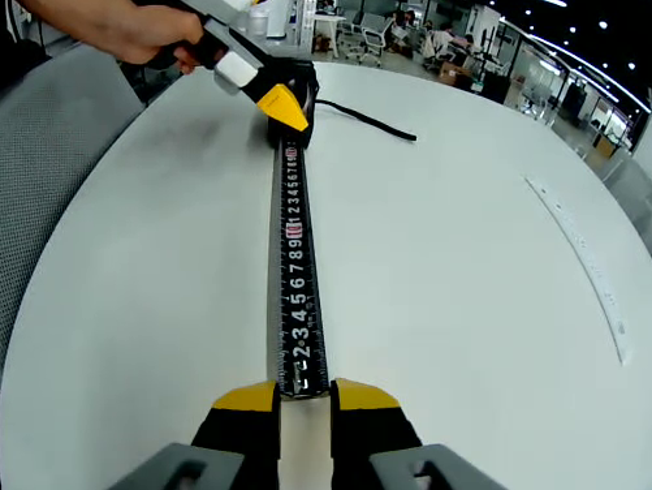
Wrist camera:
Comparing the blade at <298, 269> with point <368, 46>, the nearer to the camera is the blade at <298, 269>.
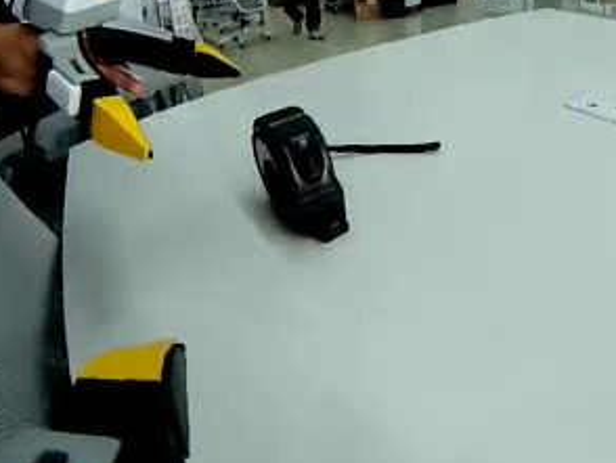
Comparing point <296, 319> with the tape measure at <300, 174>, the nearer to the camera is point <296, 319>.
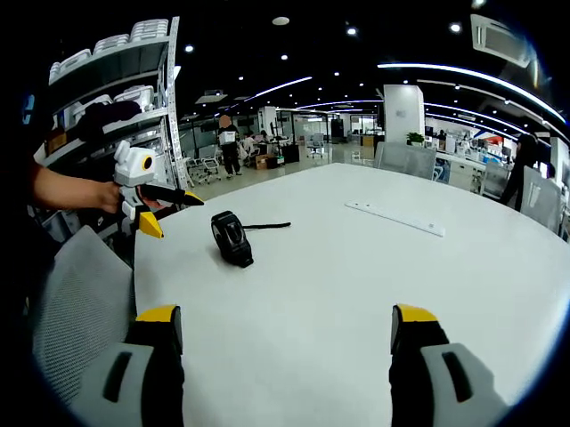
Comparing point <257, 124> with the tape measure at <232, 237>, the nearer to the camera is the tape measure at <232, 237>.
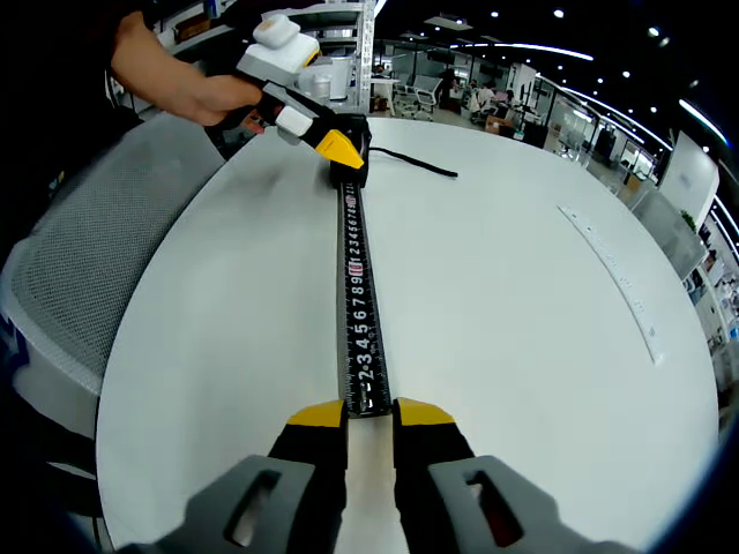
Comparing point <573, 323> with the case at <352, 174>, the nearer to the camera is point <573, 323>.
